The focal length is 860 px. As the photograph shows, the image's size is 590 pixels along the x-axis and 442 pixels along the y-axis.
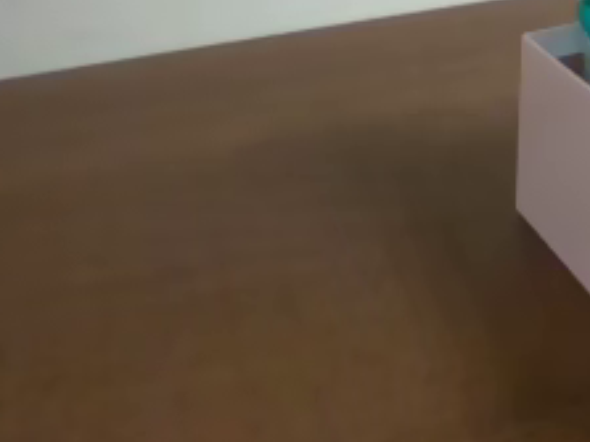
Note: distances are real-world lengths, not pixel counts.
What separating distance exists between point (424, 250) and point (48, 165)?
234mm

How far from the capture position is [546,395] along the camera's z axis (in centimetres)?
32.8

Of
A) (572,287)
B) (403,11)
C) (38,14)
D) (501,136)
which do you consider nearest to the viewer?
(572,287)

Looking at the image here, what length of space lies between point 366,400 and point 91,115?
1.005ft

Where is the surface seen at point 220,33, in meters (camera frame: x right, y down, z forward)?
(-0.055, -0.140, 0.632)

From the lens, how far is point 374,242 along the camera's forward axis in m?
0.41

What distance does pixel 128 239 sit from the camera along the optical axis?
439 millimetres

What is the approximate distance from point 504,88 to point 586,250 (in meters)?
0.19

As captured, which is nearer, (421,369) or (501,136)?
(421,369)

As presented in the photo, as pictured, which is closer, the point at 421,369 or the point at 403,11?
the point at 421,369

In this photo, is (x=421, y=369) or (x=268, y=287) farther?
(x=268, y=287)

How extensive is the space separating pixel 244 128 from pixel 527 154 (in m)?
0.19

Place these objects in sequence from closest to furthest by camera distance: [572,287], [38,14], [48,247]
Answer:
[572,287]
[48,247]
[38,14]

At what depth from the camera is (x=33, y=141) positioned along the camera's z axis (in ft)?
1.76

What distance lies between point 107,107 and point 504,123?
0.26 metres

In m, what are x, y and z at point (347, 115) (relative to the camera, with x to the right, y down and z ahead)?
(0.033, -0.065, 0.522)

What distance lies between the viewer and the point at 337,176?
1.530 ft

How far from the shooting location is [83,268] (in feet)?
1.39

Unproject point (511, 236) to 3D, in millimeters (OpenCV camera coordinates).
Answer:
(103, 7, 407)

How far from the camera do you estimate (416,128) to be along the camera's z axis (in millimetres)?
498

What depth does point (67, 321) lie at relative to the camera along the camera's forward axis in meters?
0.39

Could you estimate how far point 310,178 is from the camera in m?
0.47

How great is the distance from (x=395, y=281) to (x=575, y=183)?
3.56 inches
